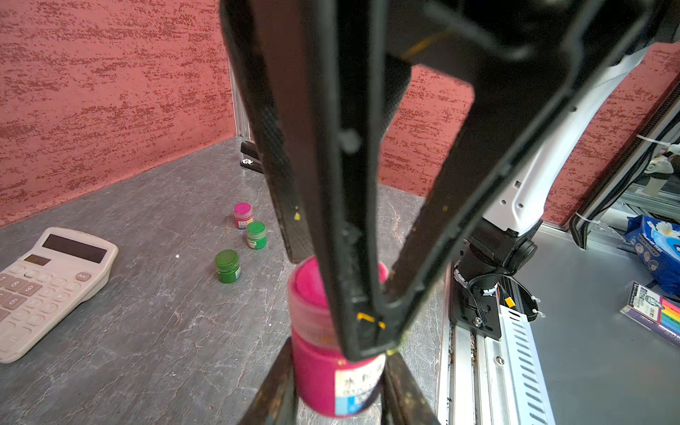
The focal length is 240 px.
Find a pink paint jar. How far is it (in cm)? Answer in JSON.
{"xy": [317, 376], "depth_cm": 6.9}
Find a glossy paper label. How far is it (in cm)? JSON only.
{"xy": [358, 383], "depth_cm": 6.8}
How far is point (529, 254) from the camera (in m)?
0.310
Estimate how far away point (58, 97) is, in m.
0.432
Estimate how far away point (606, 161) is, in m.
0.525
